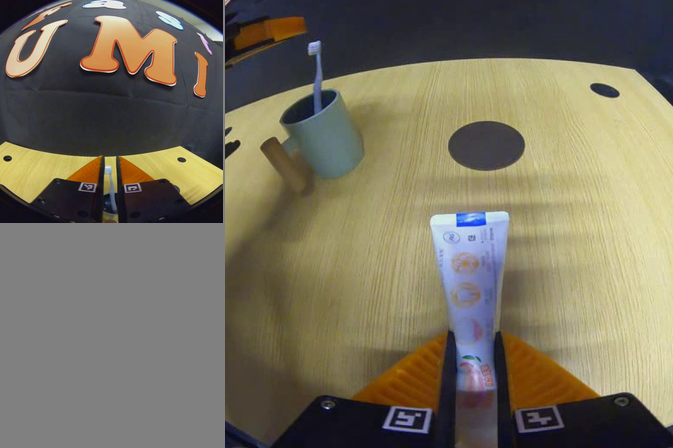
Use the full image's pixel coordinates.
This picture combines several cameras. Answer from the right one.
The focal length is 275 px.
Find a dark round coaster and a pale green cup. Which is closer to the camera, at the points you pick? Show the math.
Dark round coaster: at (486, 145), depth ≈ 33.0 cm
Pale green cup: at (324, 134), depth ≈ 26.5 cm
Depths: 26.5 < 33.0
Closer: pale green cup
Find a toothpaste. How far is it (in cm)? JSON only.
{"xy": [470, 269], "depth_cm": 11.2}
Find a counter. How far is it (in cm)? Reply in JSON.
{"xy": [624, 244], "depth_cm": 24.2}
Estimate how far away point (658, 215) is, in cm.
25.6
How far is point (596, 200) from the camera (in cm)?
27.4
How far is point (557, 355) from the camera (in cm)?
19.0
